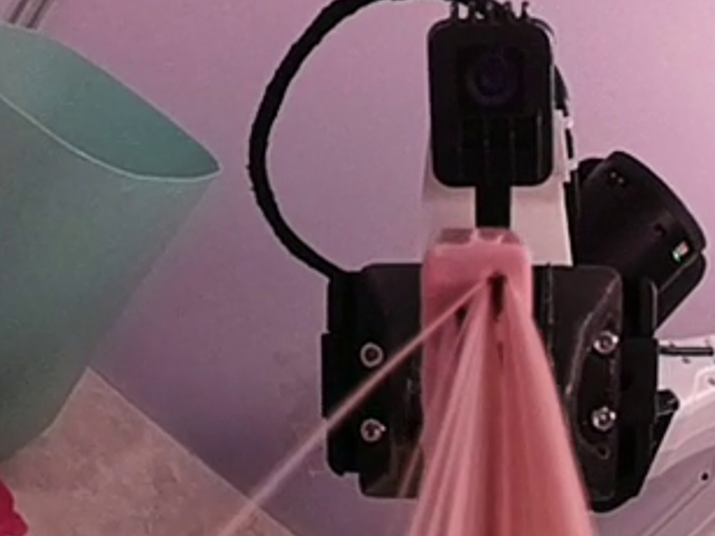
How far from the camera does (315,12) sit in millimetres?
761

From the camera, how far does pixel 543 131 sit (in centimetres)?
22.7

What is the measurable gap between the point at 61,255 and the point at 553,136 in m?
0.327

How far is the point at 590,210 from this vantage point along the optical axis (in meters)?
0.321

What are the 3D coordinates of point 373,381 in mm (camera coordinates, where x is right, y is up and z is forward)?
(5, -33, 243)

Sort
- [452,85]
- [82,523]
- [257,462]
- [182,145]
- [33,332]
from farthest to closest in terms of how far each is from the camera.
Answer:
[257,462] > [182,145] > [82,523] > [33,332] > [452,85]

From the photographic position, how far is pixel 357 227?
0.769 meters

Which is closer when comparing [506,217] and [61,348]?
[506,217]

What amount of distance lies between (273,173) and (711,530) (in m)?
0.501

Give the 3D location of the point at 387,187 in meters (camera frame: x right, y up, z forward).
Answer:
(0.027, 0.074, 0.758)

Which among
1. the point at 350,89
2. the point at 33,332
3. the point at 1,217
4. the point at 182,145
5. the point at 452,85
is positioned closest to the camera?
the point at 452,85

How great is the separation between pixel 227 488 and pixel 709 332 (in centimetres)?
46.9

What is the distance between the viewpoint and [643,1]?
69.0 cm

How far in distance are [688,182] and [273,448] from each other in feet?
1.563

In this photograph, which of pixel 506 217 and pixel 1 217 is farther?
pixel 1 217

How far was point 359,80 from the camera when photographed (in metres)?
0.755

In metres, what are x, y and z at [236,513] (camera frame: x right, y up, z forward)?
(-0.111, -0.216, 0.709)

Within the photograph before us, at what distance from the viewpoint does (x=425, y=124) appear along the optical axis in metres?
0.745

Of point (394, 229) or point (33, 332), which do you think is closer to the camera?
point (33, 332)

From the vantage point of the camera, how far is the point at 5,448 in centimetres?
54.9

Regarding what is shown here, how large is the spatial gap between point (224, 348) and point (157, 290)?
0.093m

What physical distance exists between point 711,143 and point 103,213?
1.709 ft

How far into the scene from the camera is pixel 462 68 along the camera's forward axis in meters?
0.225
